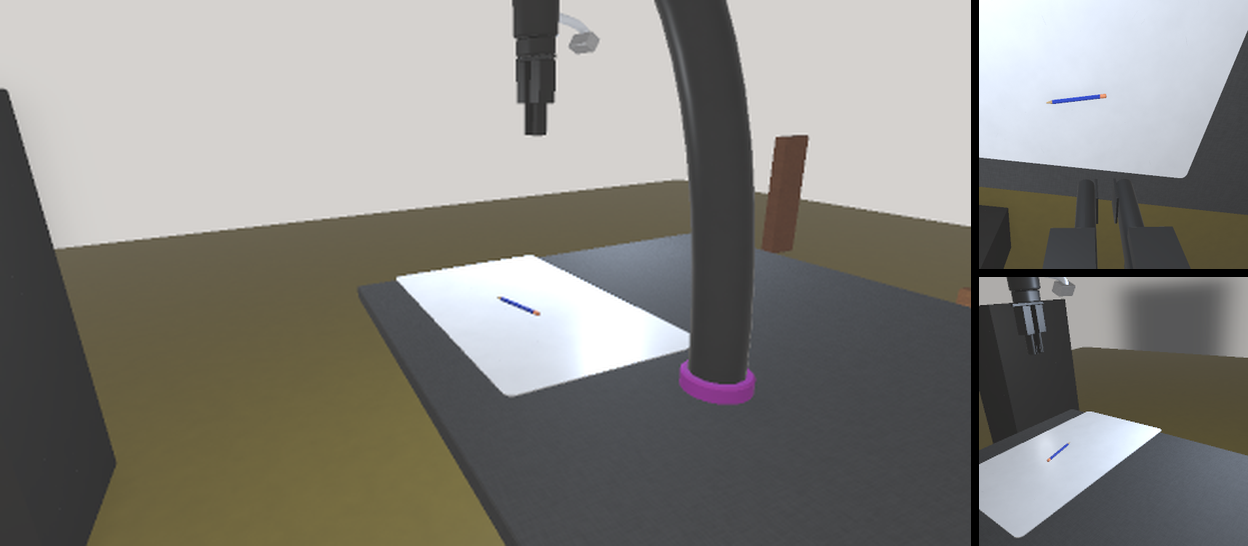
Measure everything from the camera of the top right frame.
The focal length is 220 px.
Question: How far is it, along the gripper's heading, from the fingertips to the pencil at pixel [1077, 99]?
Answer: 300 millimeters

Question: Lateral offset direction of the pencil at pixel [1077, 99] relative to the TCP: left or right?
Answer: Left

